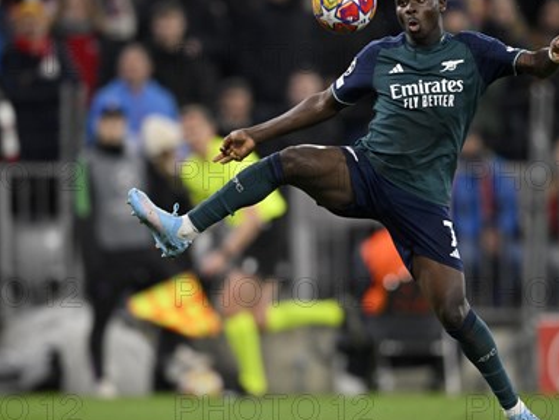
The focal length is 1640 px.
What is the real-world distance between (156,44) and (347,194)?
26.5ft

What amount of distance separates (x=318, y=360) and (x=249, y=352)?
2.34 feet

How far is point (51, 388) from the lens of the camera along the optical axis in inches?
636

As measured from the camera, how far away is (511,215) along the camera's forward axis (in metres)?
16.5

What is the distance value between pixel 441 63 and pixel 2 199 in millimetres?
7578

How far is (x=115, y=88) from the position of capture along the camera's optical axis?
16897 millimetres

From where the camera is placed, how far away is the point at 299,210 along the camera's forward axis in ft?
54.1

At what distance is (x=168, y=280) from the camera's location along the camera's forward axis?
1619cm

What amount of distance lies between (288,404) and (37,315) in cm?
272

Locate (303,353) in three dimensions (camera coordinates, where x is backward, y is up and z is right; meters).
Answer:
(-16.26, -1.42, 0.24)

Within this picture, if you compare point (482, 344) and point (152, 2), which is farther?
point (152, 2)

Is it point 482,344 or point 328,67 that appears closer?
point 482,344

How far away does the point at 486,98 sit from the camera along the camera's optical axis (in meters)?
17.4

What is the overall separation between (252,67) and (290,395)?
3.88 metres

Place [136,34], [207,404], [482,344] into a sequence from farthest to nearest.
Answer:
[136,34], [207,404], [482,344]

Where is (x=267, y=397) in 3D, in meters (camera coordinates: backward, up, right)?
(-15.88, -1.81, -0.12)

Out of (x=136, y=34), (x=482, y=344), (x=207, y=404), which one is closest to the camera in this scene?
(x=482, y=344)

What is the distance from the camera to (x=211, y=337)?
1620 cm

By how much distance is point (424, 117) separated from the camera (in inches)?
385

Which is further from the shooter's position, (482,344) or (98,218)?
(98,218)

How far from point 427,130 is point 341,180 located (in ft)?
1.98

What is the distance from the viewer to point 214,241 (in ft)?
53.5

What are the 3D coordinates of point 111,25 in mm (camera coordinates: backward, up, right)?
(-18070, 2028, -1851)
